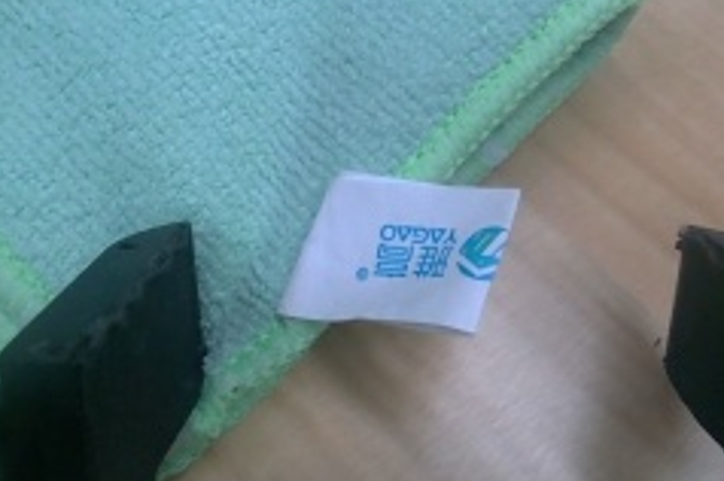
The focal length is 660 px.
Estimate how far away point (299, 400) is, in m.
0.103
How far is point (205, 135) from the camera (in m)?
0.096
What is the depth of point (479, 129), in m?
0.092
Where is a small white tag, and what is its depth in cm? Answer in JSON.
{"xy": [406, 248], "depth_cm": 8.5}
